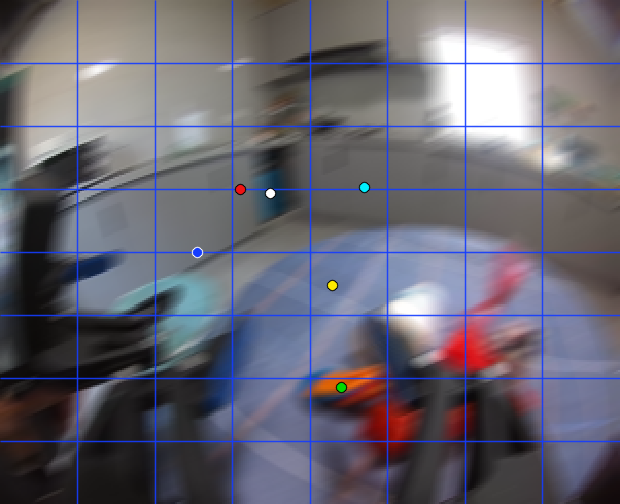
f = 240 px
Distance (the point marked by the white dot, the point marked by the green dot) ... 2.0m
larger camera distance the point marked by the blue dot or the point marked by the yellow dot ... The point marked by the blue dot
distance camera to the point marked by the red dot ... 1.7m
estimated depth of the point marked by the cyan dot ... 1.8m
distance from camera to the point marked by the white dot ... 2.1m
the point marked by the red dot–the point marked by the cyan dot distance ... 1.0m
